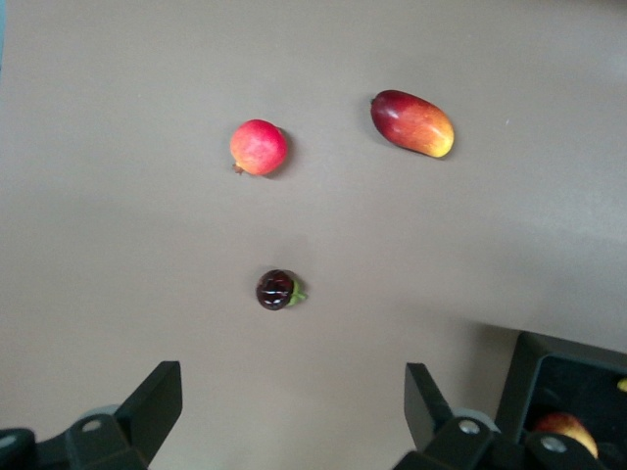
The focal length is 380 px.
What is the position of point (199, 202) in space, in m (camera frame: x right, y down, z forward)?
(-0.193, -0.061, 0.623)

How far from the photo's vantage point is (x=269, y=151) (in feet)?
1.728

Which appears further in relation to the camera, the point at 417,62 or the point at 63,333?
the point at 63,333

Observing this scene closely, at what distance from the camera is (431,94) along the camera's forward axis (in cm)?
53.3

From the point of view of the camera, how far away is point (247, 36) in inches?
22.68

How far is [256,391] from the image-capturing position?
2.104ft

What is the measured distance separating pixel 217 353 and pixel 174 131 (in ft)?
1.242

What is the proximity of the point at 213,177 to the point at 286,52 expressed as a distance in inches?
8.79

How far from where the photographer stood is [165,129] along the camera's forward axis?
0.620 meters

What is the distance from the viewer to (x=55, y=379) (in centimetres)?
72.5

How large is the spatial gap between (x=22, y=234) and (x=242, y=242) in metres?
0.438

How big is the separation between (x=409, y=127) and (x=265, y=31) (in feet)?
0.885

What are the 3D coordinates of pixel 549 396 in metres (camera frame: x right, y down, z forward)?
(0.338, 0.228, 0.547)

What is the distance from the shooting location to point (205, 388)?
66.1 centimetres

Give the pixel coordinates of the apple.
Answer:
[567,428]

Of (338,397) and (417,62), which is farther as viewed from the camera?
(338,397)

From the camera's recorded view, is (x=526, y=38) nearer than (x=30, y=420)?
Yes

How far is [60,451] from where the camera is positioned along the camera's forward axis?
0.100 metres

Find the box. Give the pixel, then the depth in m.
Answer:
(550, 376), 0.544 m
